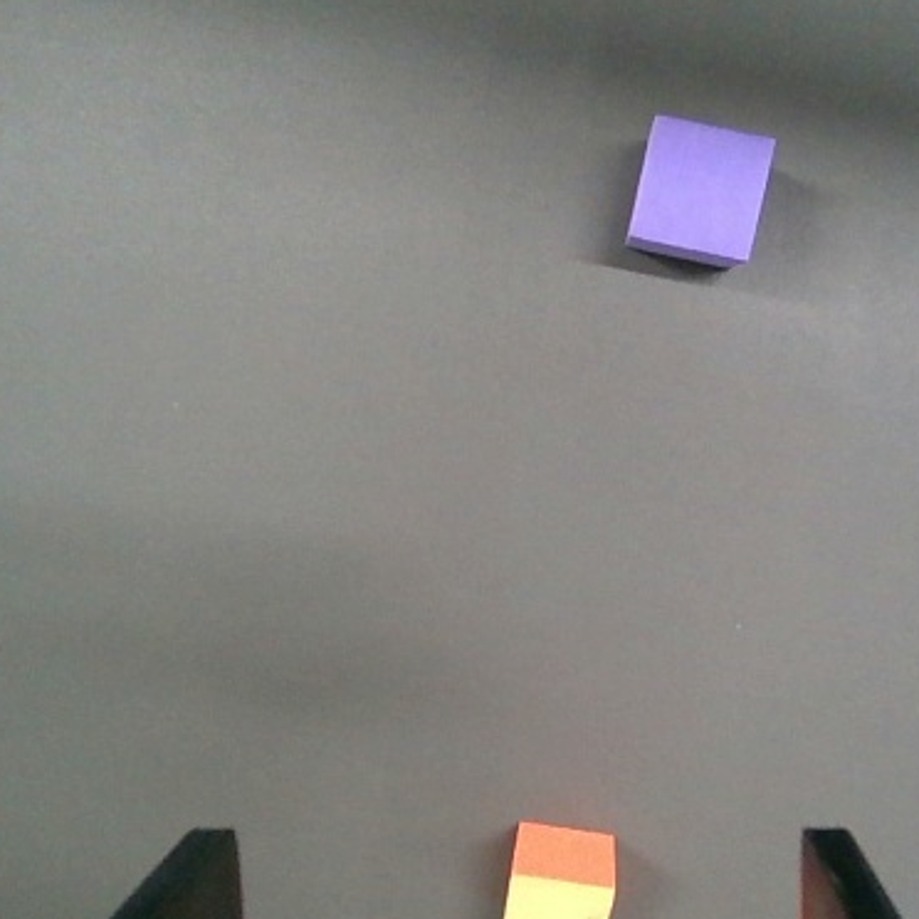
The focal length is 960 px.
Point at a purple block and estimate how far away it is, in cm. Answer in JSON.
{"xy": [702, 188], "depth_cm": 48.3}
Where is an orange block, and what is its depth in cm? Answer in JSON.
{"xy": [559, 905], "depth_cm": 55.2}
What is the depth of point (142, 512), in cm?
57.4
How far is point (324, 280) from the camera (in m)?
0.55
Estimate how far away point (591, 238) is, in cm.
54.0
